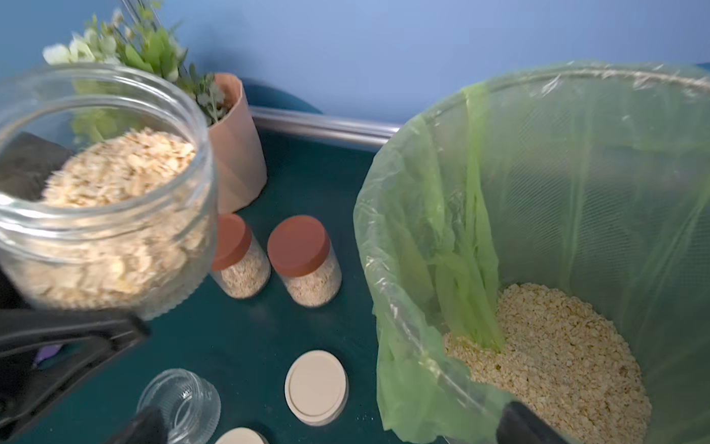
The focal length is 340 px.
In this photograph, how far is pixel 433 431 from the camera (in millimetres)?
186

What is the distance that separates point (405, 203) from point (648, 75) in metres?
0.188

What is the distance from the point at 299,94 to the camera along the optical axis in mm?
668

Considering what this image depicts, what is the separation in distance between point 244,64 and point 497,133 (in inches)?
21.46

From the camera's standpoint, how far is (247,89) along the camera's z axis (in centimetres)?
71.4

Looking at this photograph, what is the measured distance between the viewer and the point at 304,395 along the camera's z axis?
421mm

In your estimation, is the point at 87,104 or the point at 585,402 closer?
the point at 87,104

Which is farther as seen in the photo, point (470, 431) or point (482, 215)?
point (482, 215)

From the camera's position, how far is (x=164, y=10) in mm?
655

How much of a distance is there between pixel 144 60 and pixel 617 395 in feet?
2.277

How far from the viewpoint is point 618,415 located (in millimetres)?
349

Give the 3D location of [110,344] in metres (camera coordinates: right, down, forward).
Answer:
(-0.091, 0.043, 0.118)

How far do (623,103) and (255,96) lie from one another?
2.059 ft

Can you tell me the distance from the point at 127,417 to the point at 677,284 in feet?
2.093

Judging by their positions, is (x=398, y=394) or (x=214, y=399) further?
(x=214, y=399)

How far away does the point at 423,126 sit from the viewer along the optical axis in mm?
275

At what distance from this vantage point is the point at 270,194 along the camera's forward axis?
2.232 ft

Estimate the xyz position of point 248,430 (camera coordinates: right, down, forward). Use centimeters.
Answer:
(-13.1, 23.7, 40.0)

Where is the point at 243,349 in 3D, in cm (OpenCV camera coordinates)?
(-16.5, 17.4, 48.2)

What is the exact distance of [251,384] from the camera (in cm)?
45.1

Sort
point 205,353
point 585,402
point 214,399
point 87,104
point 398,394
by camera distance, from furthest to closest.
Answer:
point 205,353 → point 214,399 → point 585,402 → point 398,394 → point 87,104

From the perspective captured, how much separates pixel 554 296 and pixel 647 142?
201 mm

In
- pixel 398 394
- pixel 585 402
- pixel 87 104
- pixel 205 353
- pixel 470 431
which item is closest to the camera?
pixel 87 104
